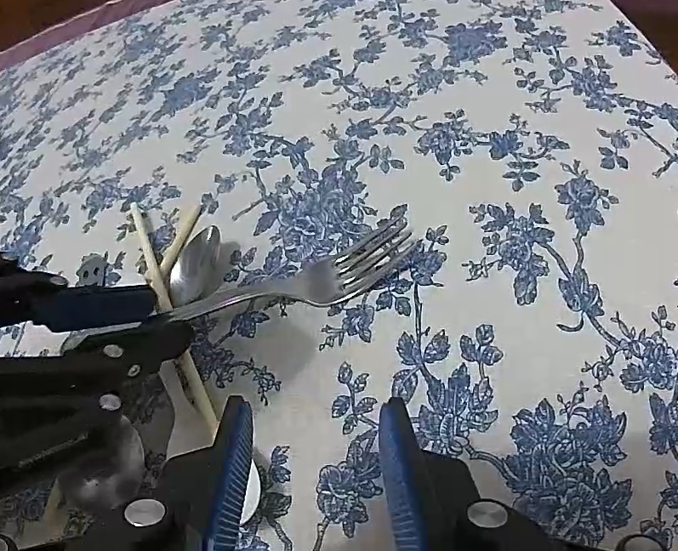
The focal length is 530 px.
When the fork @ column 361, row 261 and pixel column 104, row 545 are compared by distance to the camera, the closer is pixel column 104, row 545.
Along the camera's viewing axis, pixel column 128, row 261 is 28.7 cm out.
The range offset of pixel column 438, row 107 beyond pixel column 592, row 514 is 15.5 cm.
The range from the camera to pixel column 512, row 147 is 27.2 cm.
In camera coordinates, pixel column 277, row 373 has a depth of 21.9 cm.
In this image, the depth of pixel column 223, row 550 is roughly 8.0 cm.
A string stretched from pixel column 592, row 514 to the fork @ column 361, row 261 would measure 15.0 cm.
